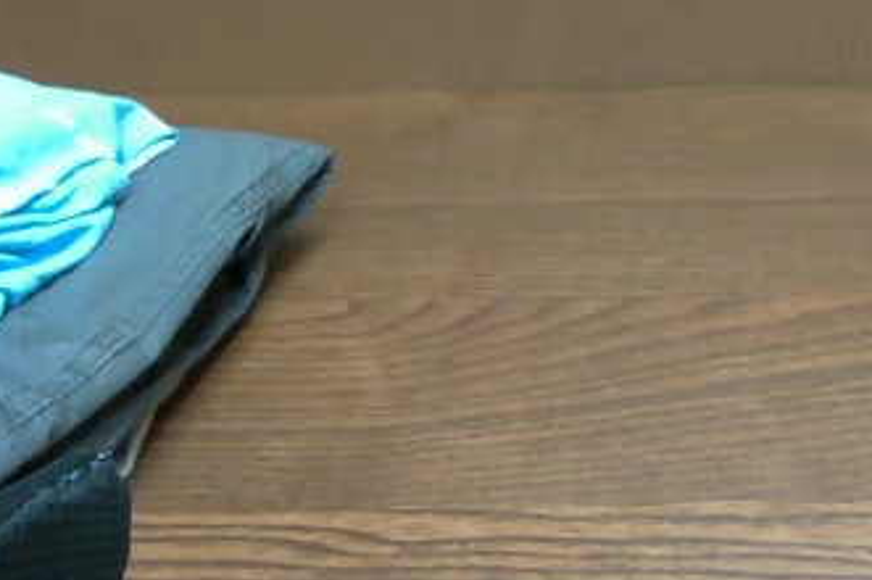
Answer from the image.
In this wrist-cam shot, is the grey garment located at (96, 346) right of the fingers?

No.

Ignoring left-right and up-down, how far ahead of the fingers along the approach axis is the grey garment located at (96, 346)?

Approx. 0.165m.

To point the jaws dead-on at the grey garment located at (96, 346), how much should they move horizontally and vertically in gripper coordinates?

0.150m left; 0.098m down.

